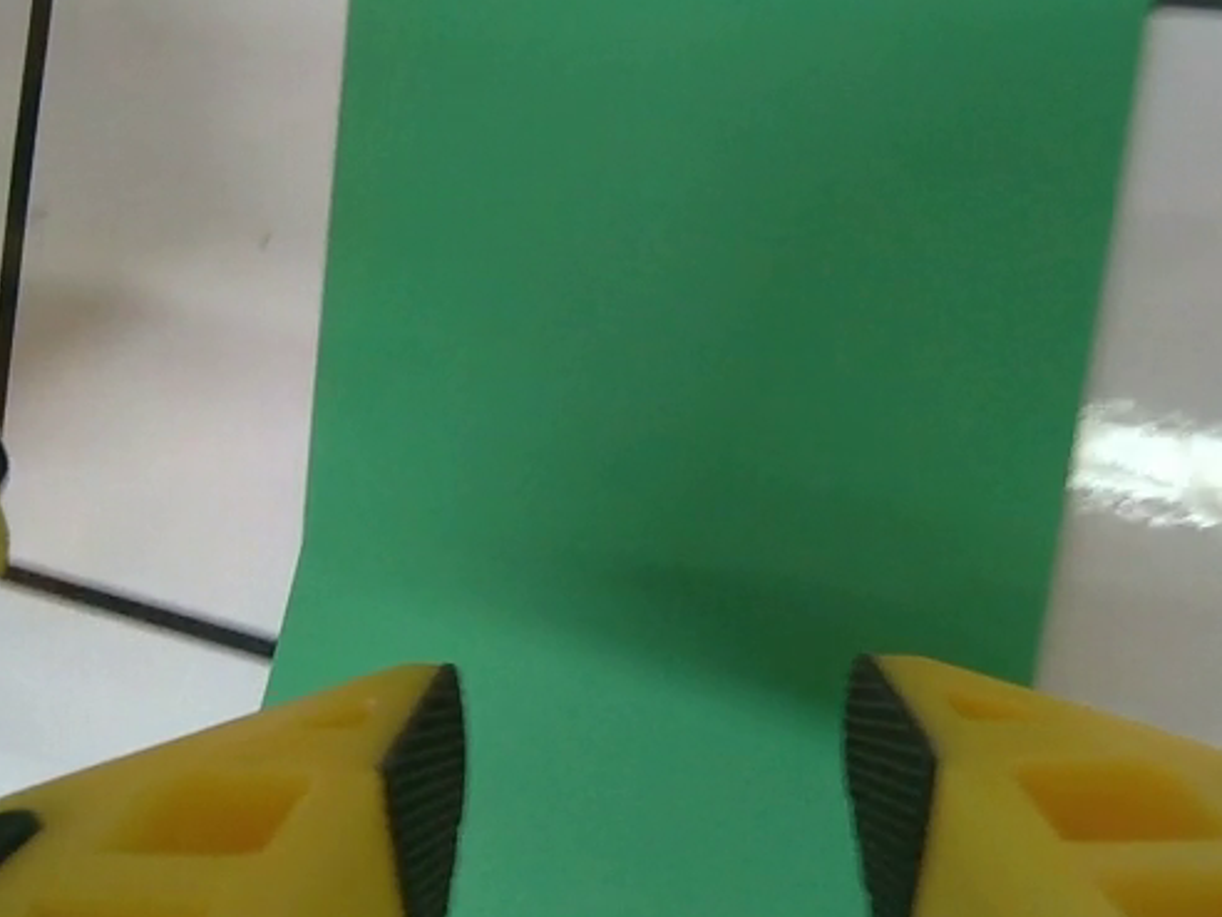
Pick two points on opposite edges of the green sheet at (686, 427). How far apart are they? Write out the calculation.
Physical size ≈ 9.6 cm
Edges: (318, 383), (1063, 472)
Size in pixels = √((1063 − 318)² + (472 − 383)²) = 750 px
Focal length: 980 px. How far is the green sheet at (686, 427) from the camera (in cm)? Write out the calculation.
Distance = focal length × physical size / size in pixels = 980 × 9.6 / 750 = 12.5 cm
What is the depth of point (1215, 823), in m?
0.062
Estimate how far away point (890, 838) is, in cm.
8.6
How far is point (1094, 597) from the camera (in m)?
0.110
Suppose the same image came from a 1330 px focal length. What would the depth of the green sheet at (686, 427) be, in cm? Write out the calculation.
Distance = focal length × physical size / size in pixels = 1330 × 9.6 / 750 = 17.0 cm
